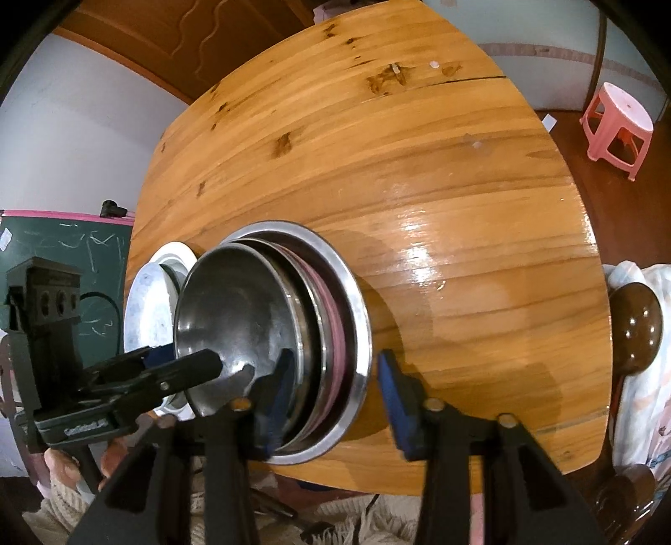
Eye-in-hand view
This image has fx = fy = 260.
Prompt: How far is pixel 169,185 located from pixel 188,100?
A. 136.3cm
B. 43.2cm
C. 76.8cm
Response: A

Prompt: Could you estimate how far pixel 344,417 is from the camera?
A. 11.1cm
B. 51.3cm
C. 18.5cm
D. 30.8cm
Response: A

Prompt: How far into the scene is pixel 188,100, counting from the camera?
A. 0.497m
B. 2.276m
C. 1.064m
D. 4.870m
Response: C

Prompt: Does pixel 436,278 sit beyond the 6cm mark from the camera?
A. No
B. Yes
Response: B

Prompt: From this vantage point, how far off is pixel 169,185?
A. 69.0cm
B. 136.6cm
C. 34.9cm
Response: C

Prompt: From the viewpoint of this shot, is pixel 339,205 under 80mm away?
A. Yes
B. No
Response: B

